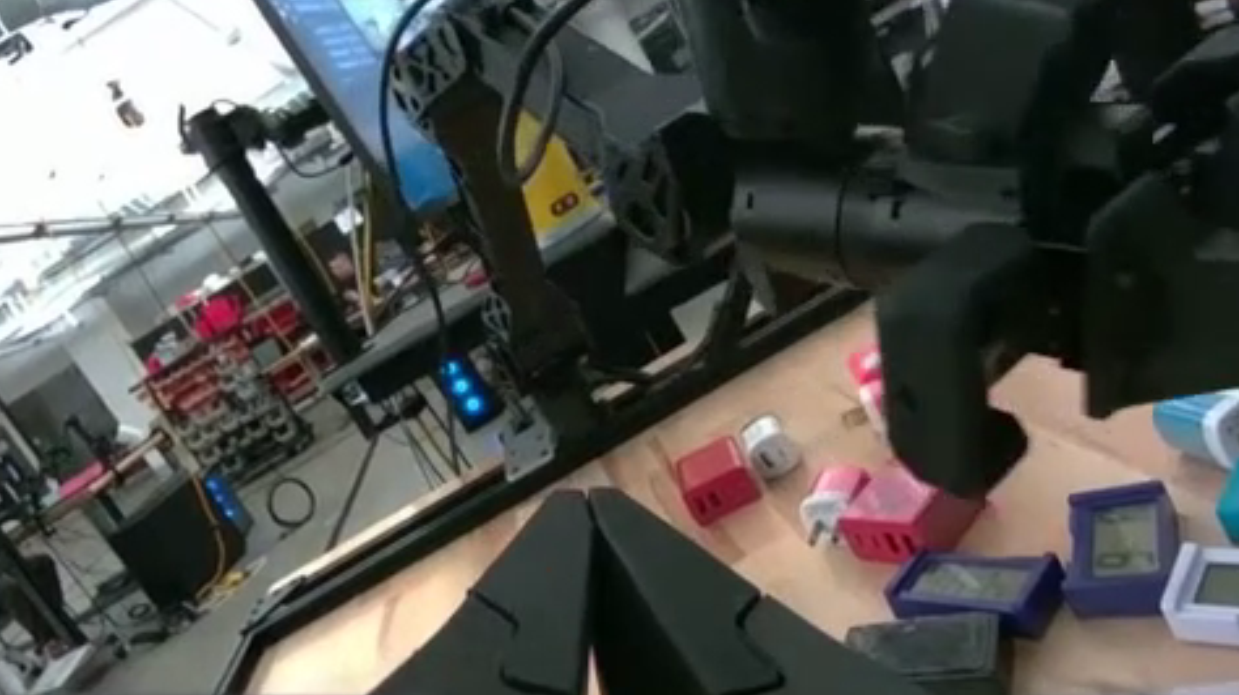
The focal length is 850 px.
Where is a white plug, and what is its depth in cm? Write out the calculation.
Pixel: (775, 453)
Edges: (750, 422), (786, 474)
Span in the image = √((786 − 750)² + (474 − 422)²) = 63 px
True span ≈ 4.0 cm
Distance = focal length × true span ÷ span in the image = 850 × 4.0 ÷ 63 = 54.0 cm
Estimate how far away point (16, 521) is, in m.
4.403
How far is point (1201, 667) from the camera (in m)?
0.278
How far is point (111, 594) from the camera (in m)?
4.933
